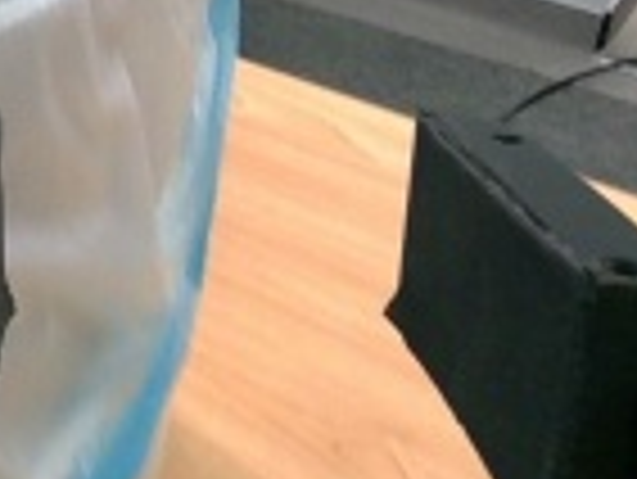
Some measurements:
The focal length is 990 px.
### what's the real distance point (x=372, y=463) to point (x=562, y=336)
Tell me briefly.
Close to 31.2 cm.

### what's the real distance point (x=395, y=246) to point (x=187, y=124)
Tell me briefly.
Close to 26.5 cm.

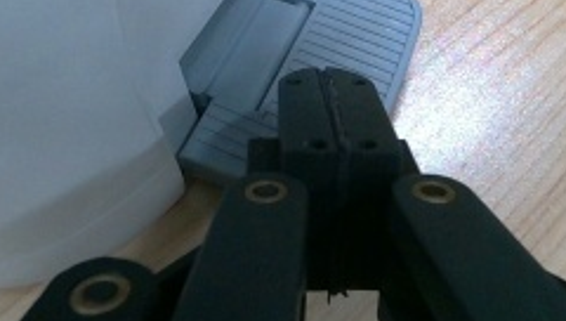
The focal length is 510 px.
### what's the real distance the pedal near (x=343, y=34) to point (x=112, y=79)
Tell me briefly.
Close to 6.6 cm.

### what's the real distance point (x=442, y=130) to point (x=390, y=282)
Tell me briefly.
Close to 5.8 cm.

